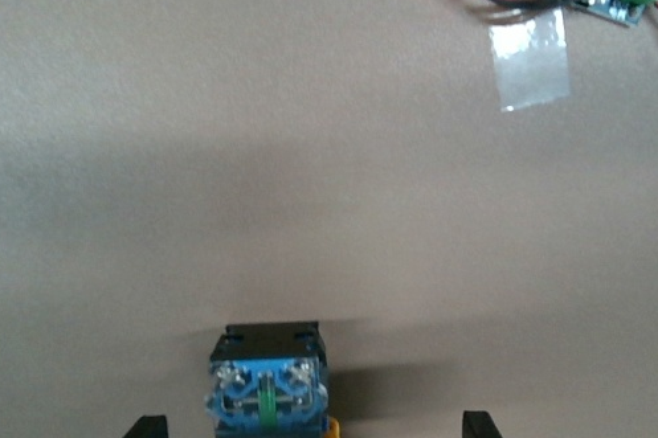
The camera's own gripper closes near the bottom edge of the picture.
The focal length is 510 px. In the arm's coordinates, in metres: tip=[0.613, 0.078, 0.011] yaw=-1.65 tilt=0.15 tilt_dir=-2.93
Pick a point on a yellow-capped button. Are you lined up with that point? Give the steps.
Yellow-capped button: at (266, 405)
Going straight down, the gripper lands at: (317, 425)
Gap right in the image ≈ -0.015 m
Gap up in the image ≈ 0.011 m
Image right, in the arm's axes = (cos(yaw), sin(yaw)) = (cos(-1.65), sin(-1.65)) = (-0.079, -0.997)
Image up, in the arm's axes = (-sin(yaw), cos(yaw)) = (0.997, -0.079)
Move = gap right × image right + gap up × image up = -0.015 × (-0.079, -0.997) + 0.011 × (0.997, -0.079) = (0.012, 0.014) m
New position = tip + move = (0.613, 0.078) + (0.012, 0.014) = (0.625, 0.092) m
Distance to move = √(0.012² + 0.014²) = 0.018 m
Lined up (within 0.02 m)? 0.018 < 0.02, so yes
